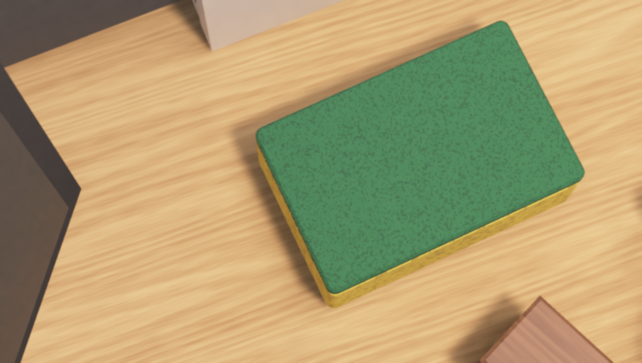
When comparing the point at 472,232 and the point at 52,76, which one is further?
the point at 52,76

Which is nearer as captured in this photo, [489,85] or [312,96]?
[489,85]

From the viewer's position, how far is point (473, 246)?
1.951 feet

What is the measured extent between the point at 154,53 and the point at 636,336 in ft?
0.714

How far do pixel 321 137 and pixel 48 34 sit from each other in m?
0.112

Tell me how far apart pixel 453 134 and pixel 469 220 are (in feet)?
0.107

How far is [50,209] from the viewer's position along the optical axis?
1.524 feet

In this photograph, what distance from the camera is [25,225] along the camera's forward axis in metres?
0.440

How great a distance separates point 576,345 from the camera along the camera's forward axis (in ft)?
1.767

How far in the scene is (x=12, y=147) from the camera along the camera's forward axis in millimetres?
402

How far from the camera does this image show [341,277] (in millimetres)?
550

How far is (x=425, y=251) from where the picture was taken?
554 millimetres

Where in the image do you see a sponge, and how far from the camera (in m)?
(418, 162), 0.560 m

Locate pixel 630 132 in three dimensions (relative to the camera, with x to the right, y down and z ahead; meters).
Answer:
(0.122, -0.019, 0.606)

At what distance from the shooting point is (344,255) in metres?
0.552

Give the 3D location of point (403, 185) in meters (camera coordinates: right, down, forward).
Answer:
(0.030, 0.002, 0.558)
